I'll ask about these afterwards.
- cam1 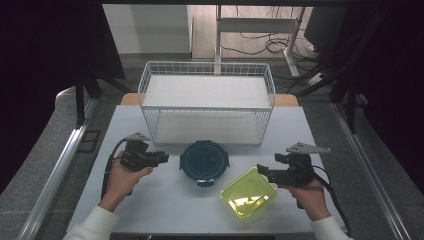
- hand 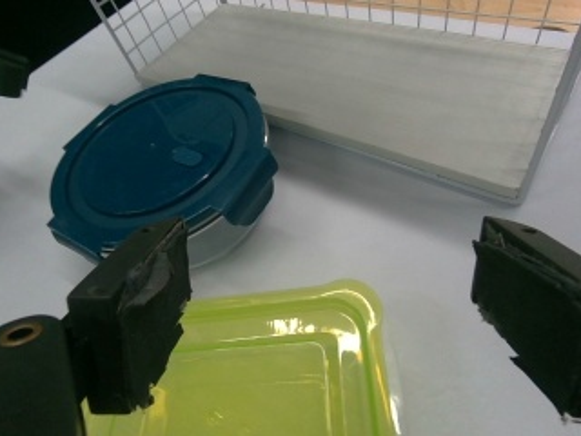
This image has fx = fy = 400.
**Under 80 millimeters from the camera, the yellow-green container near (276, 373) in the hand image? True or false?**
False.

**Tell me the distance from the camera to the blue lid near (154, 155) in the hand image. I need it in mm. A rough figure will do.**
252 millimeters.

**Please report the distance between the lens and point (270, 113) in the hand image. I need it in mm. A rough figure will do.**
342 millimeters.

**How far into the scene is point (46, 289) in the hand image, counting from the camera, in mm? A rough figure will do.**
299 millimeters.

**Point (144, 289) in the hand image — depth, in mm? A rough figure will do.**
76 millimeters.

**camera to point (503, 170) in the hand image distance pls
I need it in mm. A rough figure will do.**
253 millimeters.

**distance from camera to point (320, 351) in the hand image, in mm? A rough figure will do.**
179 millimeters.

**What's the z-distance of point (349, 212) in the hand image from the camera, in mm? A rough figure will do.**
280 millimeters.

